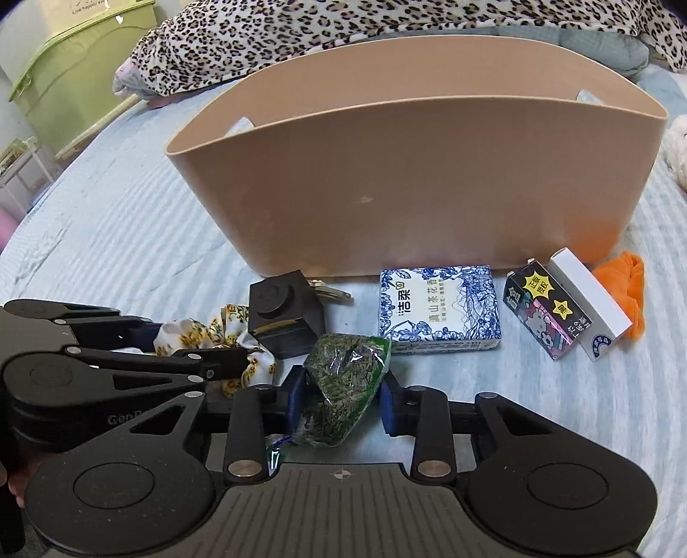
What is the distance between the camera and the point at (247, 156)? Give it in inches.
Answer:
around 5.1 in
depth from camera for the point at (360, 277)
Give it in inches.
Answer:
around 8.2 in
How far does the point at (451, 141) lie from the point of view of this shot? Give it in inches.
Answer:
around 4.4 in
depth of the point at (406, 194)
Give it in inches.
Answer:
around 5.5 in
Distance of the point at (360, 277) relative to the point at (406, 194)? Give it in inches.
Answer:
around 3.1 in
